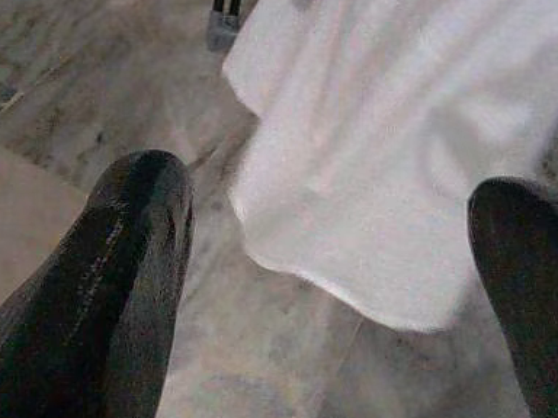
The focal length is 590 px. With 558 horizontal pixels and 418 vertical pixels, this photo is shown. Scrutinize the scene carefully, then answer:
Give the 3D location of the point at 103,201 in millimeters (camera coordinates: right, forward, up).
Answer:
(-23, 79, 1)

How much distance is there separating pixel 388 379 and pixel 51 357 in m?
0.759

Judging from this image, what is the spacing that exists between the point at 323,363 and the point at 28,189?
0.476m

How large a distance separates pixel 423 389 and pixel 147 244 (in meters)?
0.761

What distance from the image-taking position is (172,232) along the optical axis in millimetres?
86

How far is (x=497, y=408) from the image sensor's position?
2.529ft

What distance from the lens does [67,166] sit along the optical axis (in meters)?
0.873

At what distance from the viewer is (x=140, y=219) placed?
2.94 inches

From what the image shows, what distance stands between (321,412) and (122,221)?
0.714 meters

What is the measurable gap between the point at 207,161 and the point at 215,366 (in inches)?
12.07

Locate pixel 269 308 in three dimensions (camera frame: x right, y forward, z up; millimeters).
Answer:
(-12, 800, -131)

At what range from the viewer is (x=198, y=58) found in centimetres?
100.7

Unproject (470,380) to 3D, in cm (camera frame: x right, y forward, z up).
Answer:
(25.0, 78.4, -22.4)

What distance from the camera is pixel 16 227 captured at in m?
0.819

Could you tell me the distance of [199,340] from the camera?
2.511ft

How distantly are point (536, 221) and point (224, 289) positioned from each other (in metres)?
0.739

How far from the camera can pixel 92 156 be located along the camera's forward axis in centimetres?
88.5

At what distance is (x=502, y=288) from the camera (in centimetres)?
9.3
